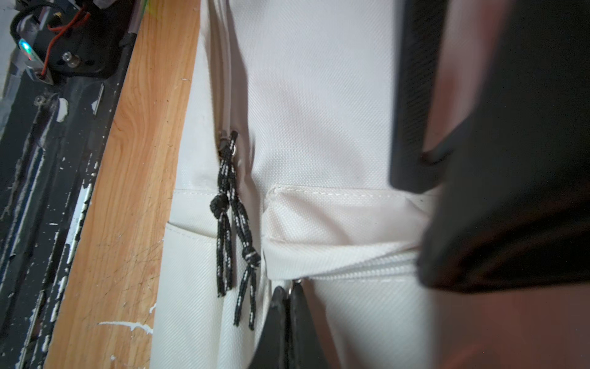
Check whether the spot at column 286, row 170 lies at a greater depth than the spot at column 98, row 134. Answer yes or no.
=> no
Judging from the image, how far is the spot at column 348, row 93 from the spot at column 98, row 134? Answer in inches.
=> 9.2 inches
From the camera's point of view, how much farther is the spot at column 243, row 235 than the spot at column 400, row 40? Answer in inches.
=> 2.2 inches
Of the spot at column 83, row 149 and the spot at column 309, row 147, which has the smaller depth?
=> the spot at column 309, row 147
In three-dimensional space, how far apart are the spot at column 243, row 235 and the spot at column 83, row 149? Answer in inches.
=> 8.0 inches
